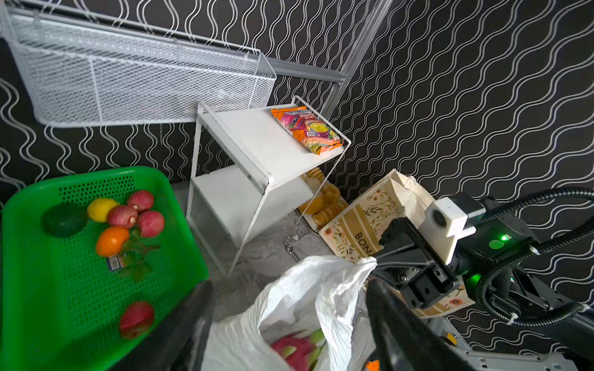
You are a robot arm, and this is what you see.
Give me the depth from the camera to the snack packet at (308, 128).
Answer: About 461 mm
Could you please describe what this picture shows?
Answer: A robot arm is near a white bag, with a green container of fruit and vegetables on the left, a small white shelf holding a colourful packet, and a printed paper bag on the right, all against a black wall with wavy white lines.
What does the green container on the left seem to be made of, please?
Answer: Plastic
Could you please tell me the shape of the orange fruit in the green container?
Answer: Round
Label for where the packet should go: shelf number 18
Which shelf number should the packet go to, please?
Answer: The packet should go to shelf number 18.
